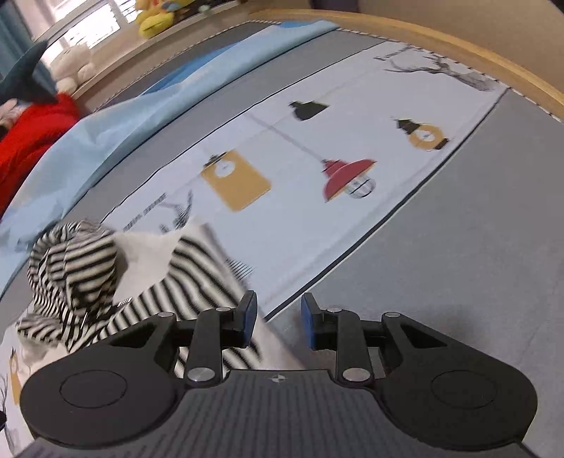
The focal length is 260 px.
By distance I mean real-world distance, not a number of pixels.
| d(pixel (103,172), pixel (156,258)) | 33 cm |
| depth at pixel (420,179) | 26 cm |
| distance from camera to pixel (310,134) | 35 cm |
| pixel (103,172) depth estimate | 46 cm |
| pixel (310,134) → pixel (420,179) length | 16 cm |
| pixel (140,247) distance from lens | 30 cm |
